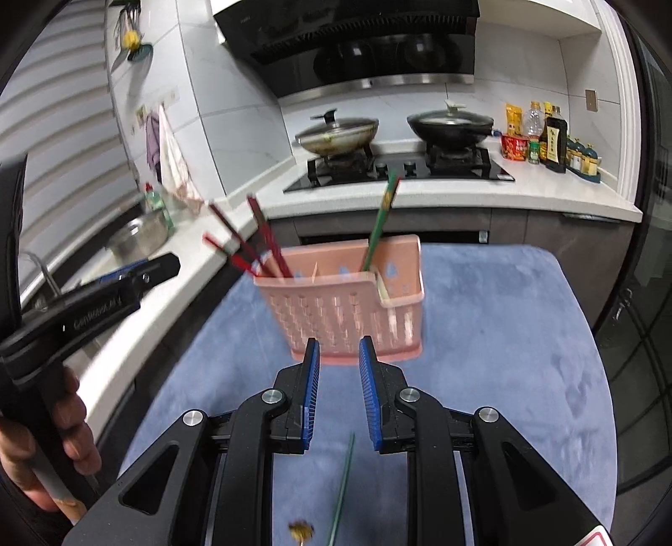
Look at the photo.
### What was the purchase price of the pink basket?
The photo cannot show its price.

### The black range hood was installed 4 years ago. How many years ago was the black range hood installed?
The black range hood was installed 4 years ago.

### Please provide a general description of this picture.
The picture shows a kitchen with a black gripper reaching over a blue surface toward a pink basket that holds red and green sticks, with a counter, a stove and two lidded pans behind it.

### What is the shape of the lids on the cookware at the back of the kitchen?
The lids are round and slightly domed.

### How far off is the green chopstick at (379, 218) from whoever took this picture in m? Roughly is fine. Reply in plain English.
In this image, the depth of the green chopstick at (379, 218) is roughly 0.26 m.

